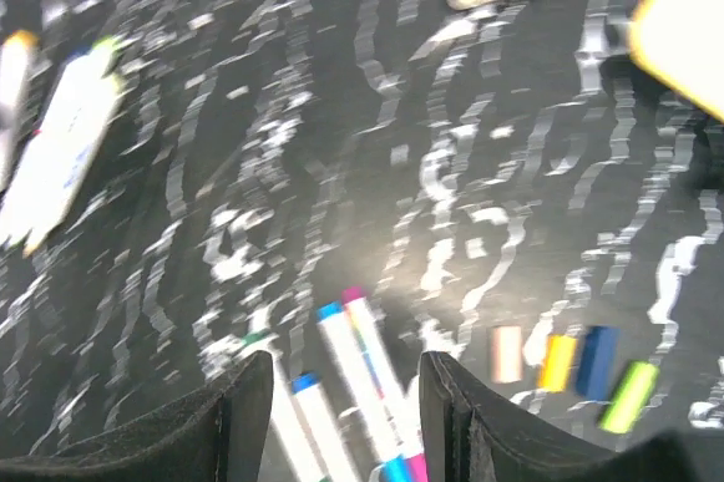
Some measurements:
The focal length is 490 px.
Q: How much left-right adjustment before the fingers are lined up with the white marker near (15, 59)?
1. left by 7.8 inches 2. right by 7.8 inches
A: 1.
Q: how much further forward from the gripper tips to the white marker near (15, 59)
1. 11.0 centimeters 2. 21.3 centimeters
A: 2.
